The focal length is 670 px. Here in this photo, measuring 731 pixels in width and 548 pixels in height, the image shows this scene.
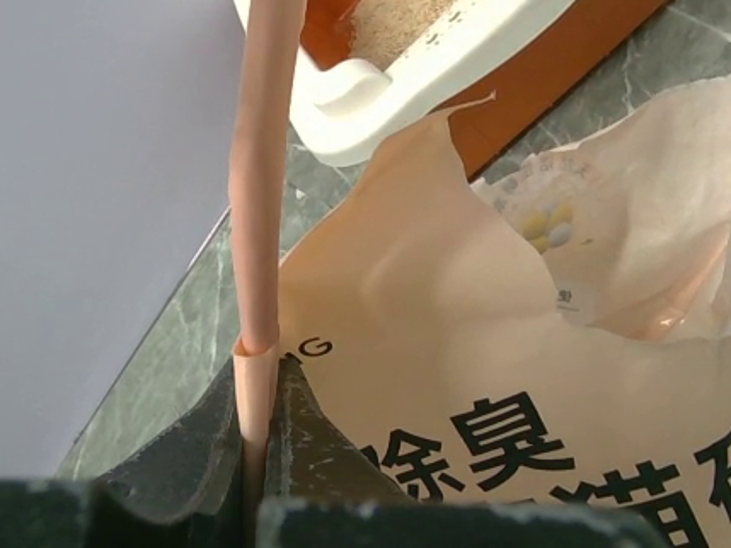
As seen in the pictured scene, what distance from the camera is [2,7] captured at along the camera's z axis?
1.748 ft

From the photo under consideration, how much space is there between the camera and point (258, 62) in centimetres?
8.6

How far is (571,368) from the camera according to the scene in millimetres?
159

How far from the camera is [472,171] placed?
45.7 centimetres

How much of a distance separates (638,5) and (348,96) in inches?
7.09

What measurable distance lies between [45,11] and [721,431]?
59.1 cm

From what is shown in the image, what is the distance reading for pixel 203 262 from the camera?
66.4cm

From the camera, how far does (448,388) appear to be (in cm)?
15.6

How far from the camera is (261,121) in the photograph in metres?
0.09

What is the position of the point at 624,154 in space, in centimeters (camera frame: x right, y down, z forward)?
(7.9, -3.7, 21.3)

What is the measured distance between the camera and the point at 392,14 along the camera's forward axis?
60.2cm

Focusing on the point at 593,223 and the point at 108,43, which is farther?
the point at 108,43

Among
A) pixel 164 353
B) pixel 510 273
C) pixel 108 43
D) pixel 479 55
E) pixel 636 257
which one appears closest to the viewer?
pixel 510 273

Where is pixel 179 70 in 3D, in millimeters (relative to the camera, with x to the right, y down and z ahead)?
(-181, -198, 638)

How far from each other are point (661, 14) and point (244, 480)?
432mm

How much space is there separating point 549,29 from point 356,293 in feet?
0.98

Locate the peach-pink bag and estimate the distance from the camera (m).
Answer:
(437, 305), 0.154 m

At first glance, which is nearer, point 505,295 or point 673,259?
point 505,295
